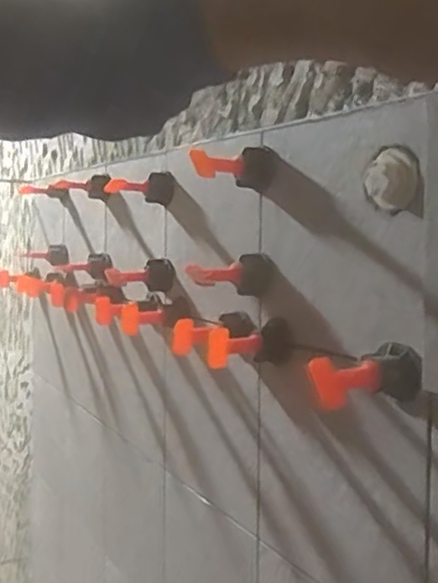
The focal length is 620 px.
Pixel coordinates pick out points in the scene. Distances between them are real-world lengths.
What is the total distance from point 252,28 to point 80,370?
0.573 m

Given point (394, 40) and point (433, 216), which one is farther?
point (433, 216)

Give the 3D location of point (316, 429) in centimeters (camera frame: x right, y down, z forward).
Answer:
(6.2, 8.8, 40.7)

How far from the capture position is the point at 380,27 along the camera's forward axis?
0.262 meters

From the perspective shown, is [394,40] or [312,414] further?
[312,414]

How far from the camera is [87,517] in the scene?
0.795 m

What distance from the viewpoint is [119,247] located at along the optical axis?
681 millimetres

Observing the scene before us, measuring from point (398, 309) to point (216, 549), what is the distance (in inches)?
11.21

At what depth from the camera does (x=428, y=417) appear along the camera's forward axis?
1.095 ft

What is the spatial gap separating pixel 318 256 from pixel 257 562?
0.235m

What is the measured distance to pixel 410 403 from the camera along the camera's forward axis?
1.121 ft

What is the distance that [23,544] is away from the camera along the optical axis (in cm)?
111.6

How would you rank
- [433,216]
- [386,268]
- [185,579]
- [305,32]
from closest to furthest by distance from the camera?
[305,32], [433,216], [386,268], [185,579]

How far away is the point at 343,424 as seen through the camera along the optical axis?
387 millimetres

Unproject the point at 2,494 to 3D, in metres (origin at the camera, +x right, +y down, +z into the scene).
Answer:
(-0.430, 0.402, 1.253)

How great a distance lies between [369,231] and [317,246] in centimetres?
4.7

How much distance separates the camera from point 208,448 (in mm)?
525

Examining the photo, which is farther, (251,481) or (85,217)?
(85,217)

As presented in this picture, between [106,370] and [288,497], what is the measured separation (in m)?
0.317

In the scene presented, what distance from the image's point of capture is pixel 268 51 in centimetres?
29.4

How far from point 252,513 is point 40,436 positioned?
25.43 inches

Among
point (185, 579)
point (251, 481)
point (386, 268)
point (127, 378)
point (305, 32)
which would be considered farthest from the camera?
point (127, 378)

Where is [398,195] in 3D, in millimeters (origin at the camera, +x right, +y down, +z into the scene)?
(96, -52, 333)
